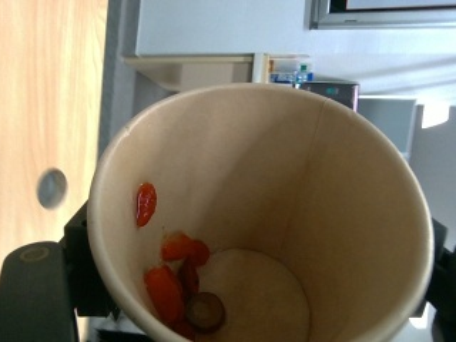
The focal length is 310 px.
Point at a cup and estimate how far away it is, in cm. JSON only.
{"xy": [307, 185], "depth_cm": 11.5}
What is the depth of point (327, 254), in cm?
10.8
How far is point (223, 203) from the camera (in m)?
0.134
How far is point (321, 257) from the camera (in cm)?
11.3
